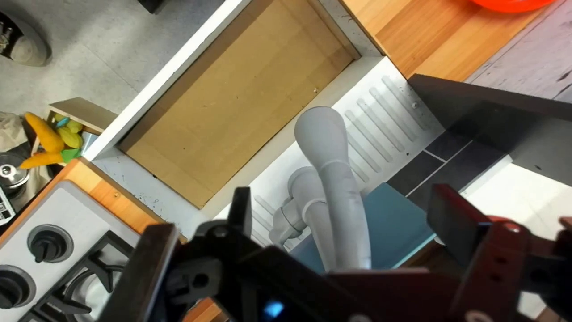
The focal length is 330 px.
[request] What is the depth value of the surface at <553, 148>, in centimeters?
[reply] roughly 21.8 centimeters
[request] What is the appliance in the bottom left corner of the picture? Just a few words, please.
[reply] A stovetop with black knobs
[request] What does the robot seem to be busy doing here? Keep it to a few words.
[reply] Possibly opening or closing a drawer
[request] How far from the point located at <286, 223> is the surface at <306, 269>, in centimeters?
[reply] roughly 23.6 centimeters
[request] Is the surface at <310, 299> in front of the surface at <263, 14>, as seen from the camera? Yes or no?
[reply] yes
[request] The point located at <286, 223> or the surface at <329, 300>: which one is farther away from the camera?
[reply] the point located at <286, 223>
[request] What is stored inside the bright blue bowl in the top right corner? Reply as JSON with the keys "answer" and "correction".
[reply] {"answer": null, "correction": "The object in the top right corner is orange-red, not bright blue, and no contents are visible in it."}
